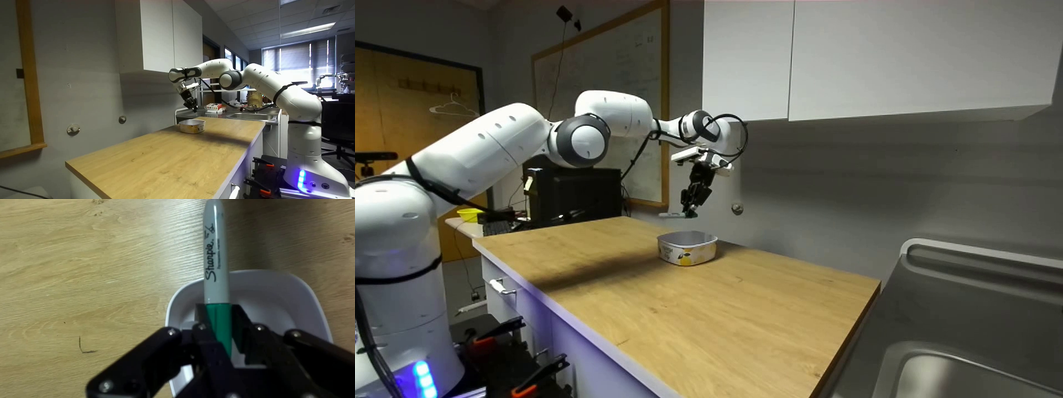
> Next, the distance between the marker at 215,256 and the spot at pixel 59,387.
Around 31.9 centimetres.
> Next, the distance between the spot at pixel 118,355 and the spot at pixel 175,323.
Around 10.8 centimetres.
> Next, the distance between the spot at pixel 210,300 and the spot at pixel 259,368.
Around 7.5 centimetres.
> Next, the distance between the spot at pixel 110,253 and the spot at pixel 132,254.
Around 4.0 centimetres.
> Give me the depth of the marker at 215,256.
Looks like 17.2 centimetres.
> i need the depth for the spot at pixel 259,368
About 9.8 centimetres from the camera.
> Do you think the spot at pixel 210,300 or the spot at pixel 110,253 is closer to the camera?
The spot at pixel 210,300 is the nearer one.
